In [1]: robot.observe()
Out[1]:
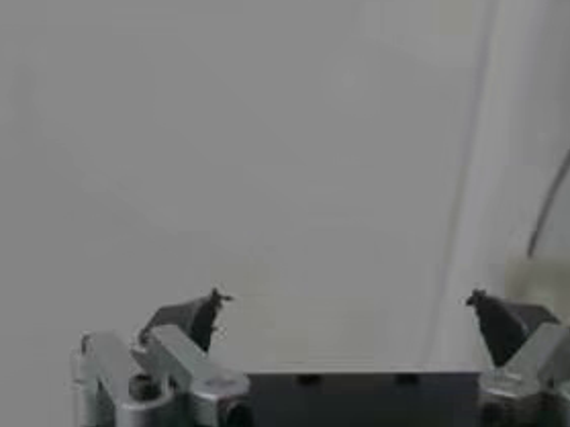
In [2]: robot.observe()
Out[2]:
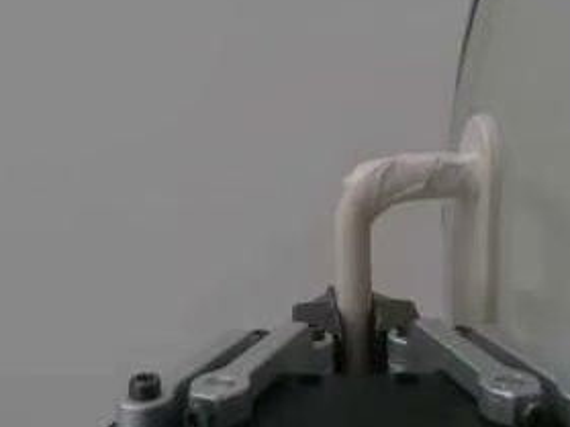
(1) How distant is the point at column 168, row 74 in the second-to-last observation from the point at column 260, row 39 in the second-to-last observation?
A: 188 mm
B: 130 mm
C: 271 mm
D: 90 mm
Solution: D
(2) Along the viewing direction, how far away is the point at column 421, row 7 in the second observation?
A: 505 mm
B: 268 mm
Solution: A
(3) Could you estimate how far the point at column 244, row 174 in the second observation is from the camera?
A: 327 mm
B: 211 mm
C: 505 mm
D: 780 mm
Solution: C
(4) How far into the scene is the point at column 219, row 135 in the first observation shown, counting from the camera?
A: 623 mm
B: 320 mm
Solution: A
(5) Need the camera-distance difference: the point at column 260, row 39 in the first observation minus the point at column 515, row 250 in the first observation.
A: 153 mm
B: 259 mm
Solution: A
